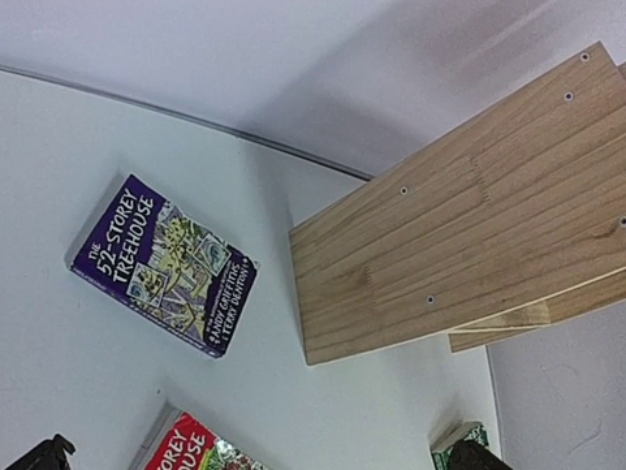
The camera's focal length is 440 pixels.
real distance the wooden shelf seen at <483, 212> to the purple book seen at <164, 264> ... 13.5 in
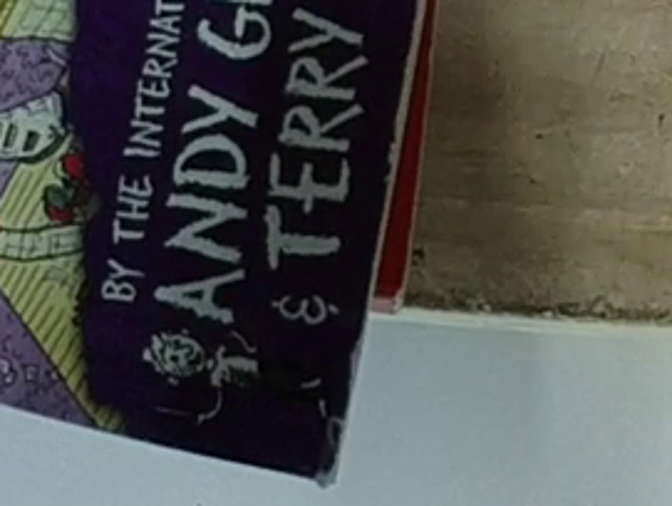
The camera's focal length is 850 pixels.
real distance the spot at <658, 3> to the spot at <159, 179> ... 4.2 in
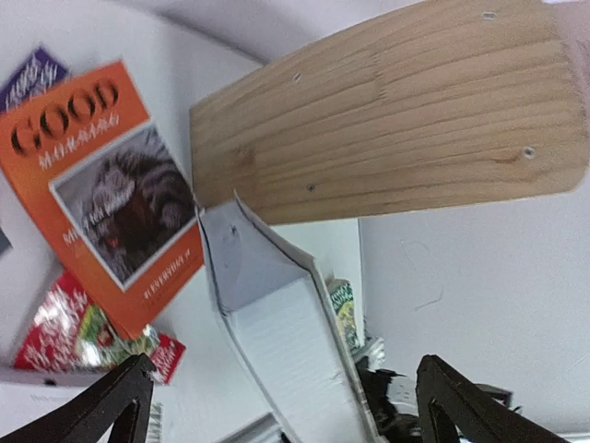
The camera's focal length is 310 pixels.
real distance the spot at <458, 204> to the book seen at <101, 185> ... 13.4 in
